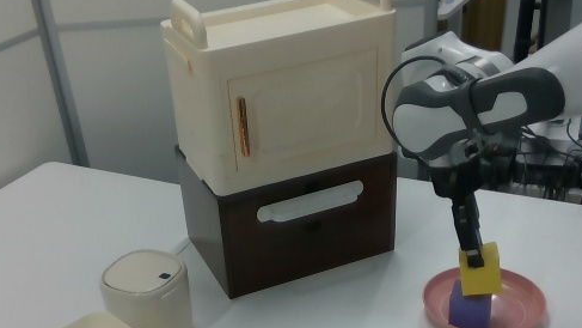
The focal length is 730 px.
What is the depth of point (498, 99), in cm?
81.0
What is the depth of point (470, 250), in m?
1.12
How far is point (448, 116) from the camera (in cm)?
87.7
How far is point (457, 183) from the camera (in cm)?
107.3
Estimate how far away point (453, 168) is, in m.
1.10
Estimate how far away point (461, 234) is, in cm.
108.0
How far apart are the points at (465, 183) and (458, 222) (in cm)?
5.7
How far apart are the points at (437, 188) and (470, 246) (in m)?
0.10
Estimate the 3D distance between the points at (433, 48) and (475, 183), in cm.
21.2
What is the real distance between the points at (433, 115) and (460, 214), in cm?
23.4
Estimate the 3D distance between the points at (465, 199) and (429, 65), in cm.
20.9
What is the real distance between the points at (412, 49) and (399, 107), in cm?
12.0
